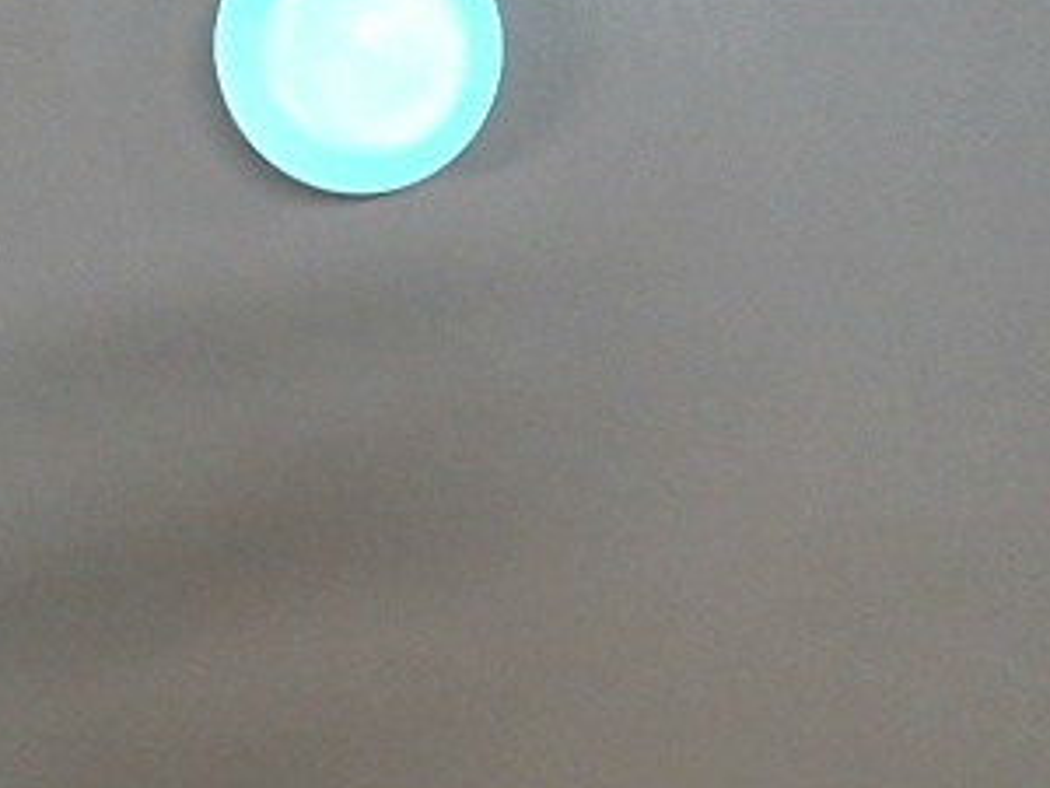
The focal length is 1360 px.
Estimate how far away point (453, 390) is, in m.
0.64
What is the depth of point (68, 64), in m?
0.61
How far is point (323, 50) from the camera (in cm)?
59.9
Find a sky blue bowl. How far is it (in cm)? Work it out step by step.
Location: (355, 47)
Opposite edges: (215, 47), (502, 47)
Size in the image = 502 - 215 = 287 px
Actual size ~ 12.3 cm
Distance = focal length * actual size / size in the image = 1360 * 12.3 / 287 = 58.3 cm
